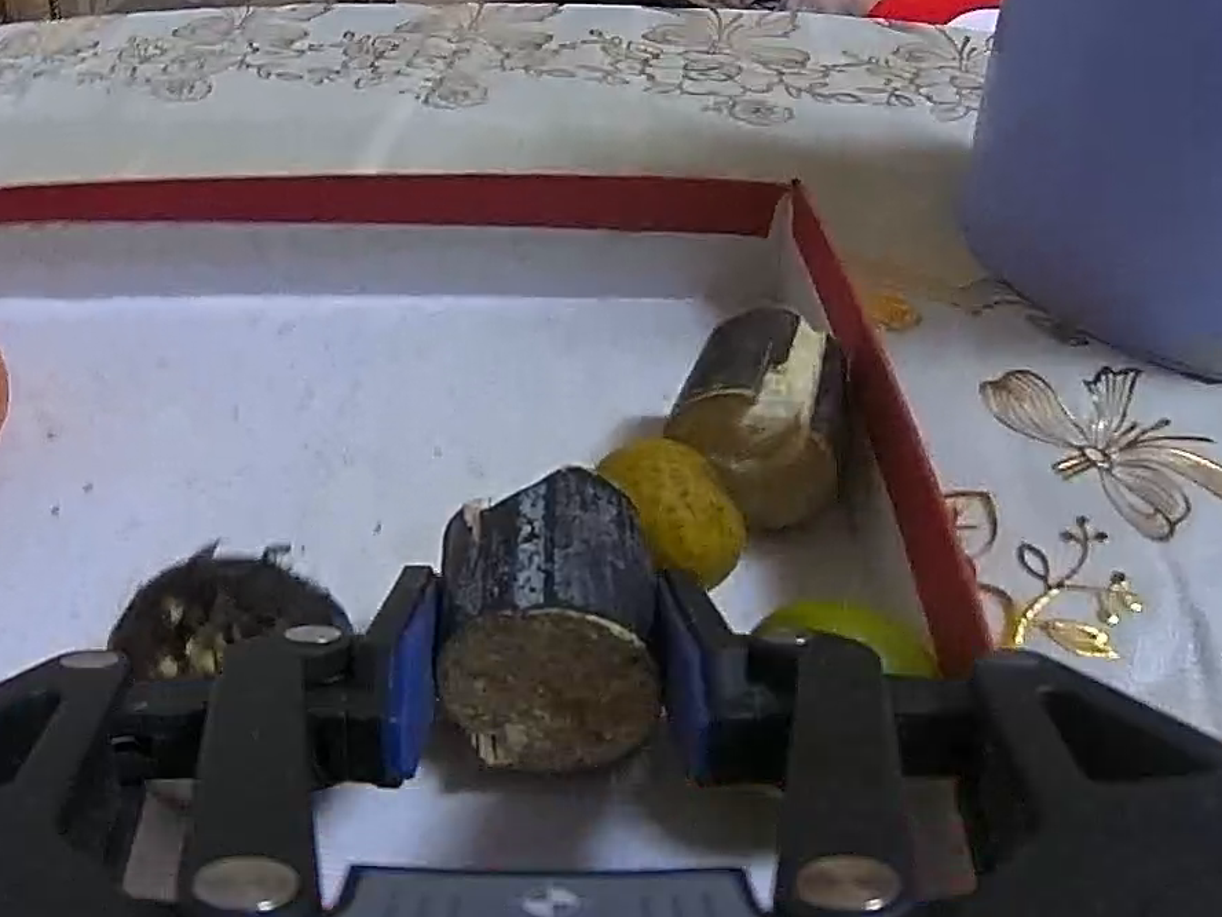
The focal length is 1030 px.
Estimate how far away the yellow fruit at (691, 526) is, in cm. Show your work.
Real size: about 2.9 cm
Endpoints: (636, 441), (724, 578)
Size in the image = sqrt((724 - 636)^2 + (578 - 441)^2) = 163 px
Distance from the camera = focal length * real size / size in the image = 1030 * 2.9 / 163 = 18.3 cm
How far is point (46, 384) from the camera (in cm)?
23.6
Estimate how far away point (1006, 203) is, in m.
0.282
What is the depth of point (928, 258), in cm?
29.2
